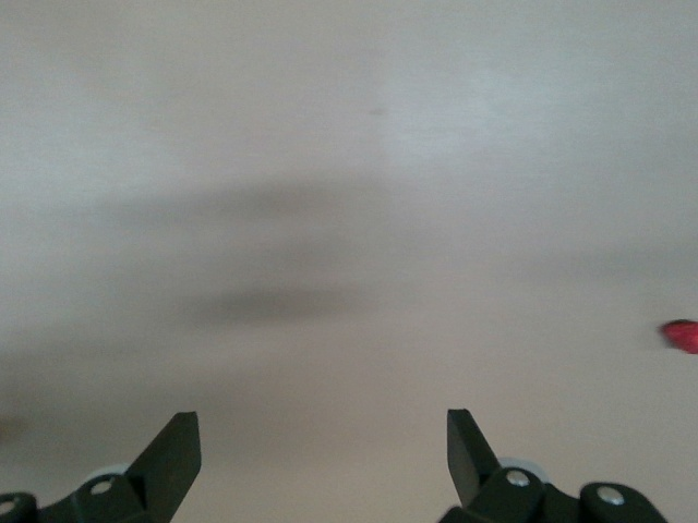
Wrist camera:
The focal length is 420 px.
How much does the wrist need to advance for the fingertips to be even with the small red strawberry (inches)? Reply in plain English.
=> 8.8 inches ahead.
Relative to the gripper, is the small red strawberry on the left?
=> no
